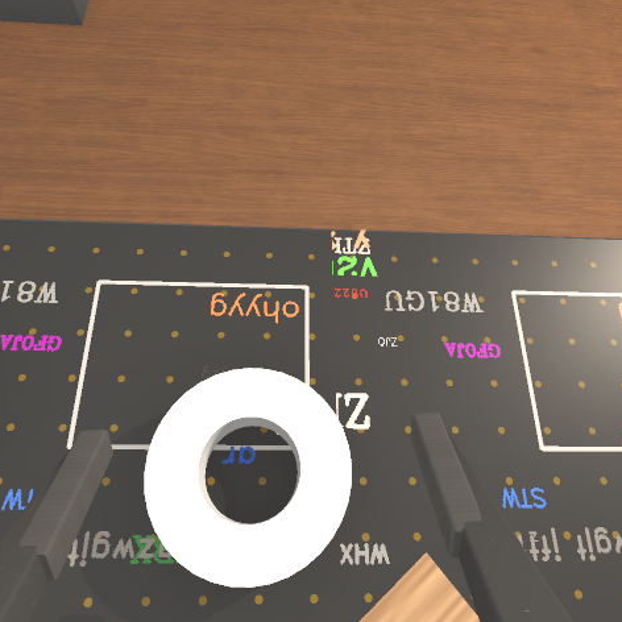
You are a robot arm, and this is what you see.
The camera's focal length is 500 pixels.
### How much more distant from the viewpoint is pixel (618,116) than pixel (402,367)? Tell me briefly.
109.5 cm.

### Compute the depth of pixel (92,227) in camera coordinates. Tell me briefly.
20.8 cm.

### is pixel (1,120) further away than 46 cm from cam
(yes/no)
Yes

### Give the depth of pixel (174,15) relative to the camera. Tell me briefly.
Maybe 130.6 cm.

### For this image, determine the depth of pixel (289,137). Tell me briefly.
Depth: 118.5 cm.

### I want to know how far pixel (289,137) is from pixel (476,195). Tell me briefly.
About 46.1 cm, straight-line.

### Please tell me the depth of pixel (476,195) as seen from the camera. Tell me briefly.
Close to 116.4 cm.

